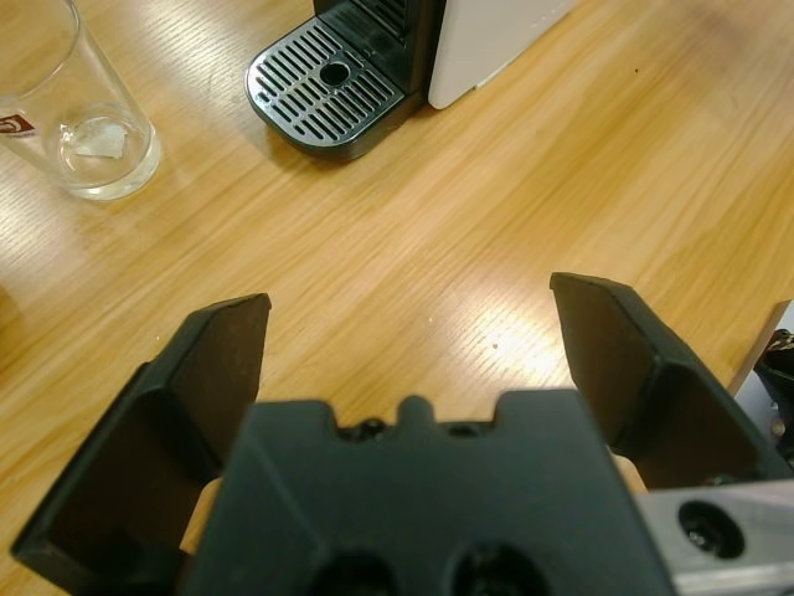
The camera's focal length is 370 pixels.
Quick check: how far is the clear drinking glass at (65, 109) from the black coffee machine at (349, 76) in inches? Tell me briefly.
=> Just about 5.9 in.
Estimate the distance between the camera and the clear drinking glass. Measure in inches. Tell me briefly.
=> Around 6.4 in.
